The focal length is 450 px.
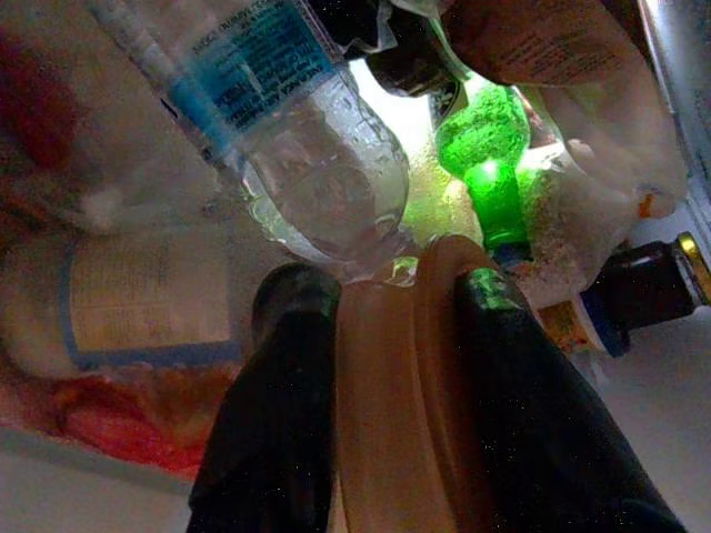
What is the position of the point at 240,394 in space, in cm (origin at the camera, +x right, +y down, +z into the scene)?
(-1.7, 1.8, 6.4)

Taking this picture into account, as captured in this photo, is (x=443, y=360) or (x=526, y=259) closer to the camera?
(x=443, y=360)

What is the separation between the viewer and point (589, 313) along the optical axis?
353mm

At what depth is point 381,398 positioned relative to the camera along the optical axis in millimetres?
73

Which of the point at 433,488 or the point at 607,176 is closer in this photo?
the point at 433,488

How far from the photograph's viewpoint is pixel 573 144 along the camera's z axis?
30.0 cm

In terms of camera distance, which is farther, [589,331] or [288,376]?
[589,331]

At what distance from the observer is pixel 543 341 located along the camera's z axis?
0.067 m

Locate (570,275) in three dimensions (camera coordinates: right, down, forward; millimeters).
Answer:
(148, 7, 317)

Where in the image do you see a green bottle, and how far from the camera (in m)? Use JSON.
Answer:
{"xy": [490, 167], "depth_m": 0.326}

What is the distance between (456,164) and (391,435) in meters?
0.296

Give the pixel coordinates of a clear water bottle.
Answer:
[300, 143]

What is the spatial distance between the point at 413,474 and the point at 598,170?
0.303 m

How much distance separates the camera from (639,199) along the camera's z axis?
1.056ft

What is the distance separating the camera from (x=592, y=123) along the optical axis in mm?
281

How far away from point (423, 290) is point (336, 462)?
32 millimetres

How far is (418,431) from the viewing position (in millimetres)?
68

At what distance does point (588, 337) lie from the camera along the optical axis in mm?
362

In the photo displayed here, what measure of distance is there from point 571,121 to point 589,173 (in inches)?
1.81
